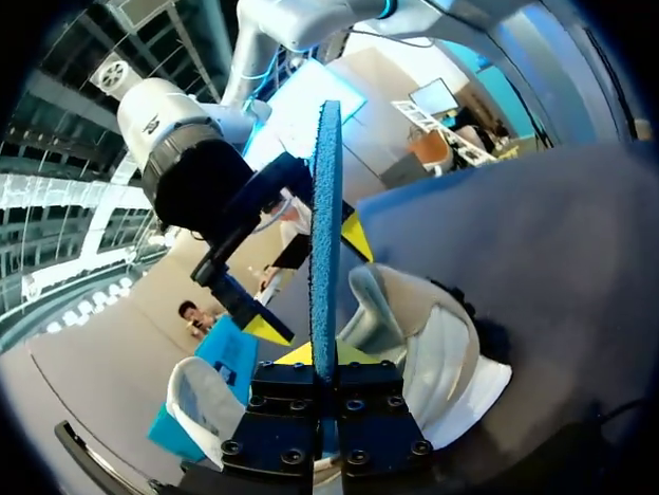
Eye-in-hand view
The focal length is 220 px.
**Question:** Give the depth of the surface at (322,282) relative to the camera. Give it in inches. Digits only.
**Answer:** 2.9

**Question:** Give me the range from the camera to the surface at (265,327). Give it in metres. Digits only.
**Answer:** 0.155

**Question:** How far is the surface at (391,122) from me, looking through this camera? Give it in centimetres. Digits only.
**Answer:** 197.7

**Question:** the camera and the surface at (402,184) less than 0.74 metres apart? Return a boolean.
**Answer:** False

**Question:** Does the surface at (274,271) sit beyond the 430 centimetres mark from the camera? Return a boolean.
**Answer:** False

